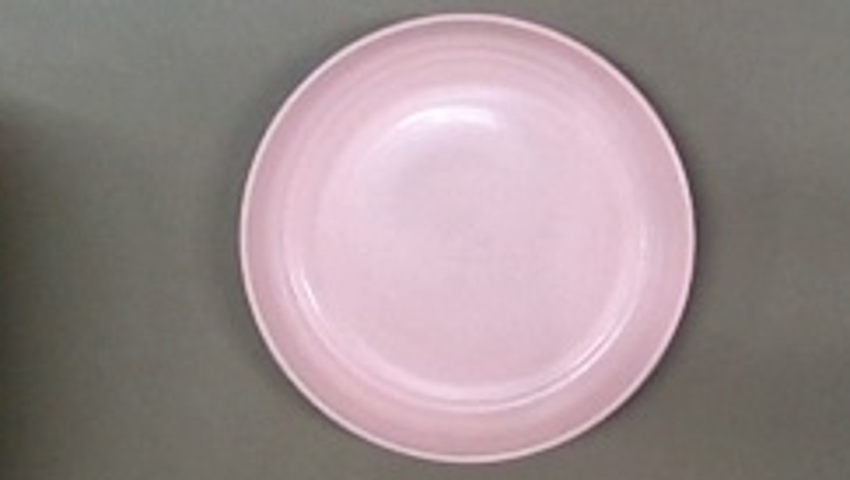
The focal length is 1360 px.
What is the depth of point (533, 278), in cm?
61.6
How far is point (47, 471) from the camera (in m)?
0.630
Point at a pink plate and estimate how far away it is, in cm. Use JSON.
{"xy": [463, 236], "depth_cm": 61.4}
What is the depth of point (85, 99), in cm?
61.0
